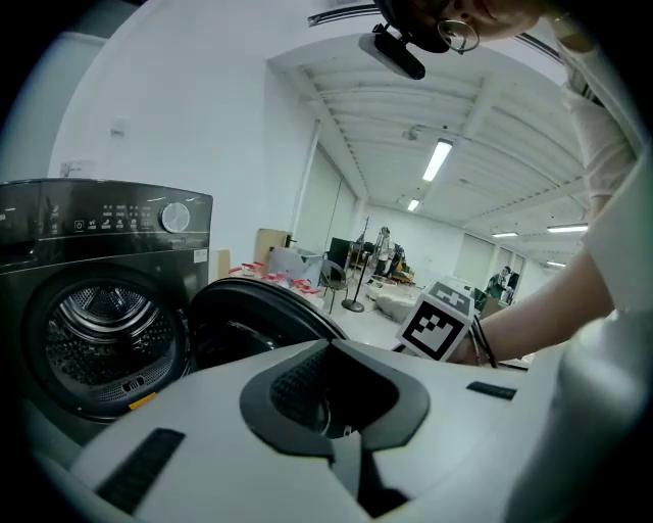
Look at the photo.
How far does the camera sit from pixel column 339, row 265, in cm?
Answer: 293.3 centimeters
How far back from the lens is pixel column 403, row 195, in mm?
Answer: 4317 millimeters
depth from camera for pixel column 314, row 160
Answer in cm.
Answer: 234.5 centimeters
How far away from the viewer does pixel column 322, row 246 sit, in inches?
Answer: 146.7 inches
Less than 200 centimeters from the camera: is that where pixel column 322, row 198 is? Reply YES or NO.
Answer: NO
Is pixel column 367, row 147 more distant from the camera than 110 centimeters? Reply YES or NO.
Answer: YES
